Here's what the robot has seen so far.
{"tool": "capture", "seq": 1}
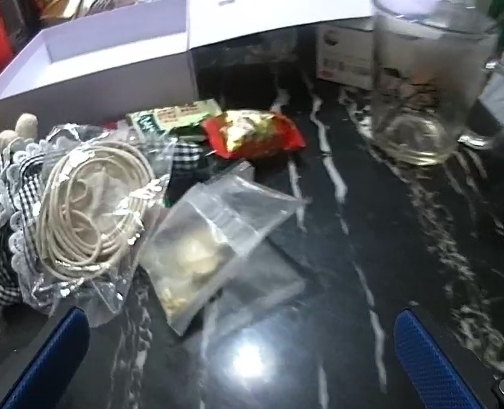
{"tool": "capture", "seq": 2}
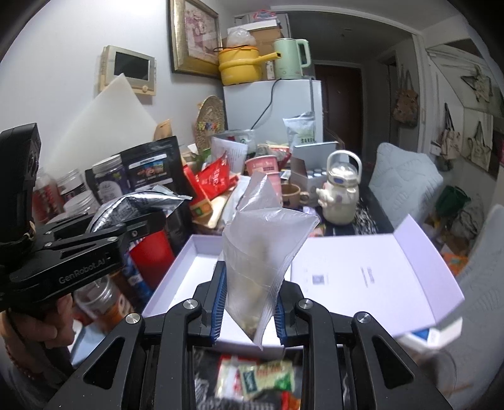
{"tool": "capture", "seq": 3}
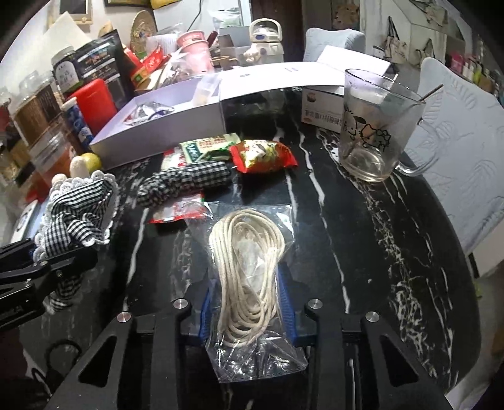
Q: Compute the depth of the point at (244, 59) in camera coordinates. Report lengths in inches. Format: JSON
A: {"estimate_in": 18.3}
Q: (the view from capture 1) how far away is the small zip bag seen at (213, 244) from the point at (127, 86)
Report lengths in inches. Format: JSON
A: {"estimate_in": 7.4}
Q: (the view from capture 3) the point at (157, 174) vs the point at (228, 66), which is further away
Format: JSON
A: {"estimate": "point at (228, 66)"}
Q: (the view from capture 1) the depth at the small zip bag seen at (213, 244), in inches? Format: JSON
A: {"estimate_in": 7.3}
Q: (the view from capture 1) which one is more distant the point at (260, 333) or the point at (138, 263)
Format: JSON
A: {"estimate": "point at (138, 263)"}
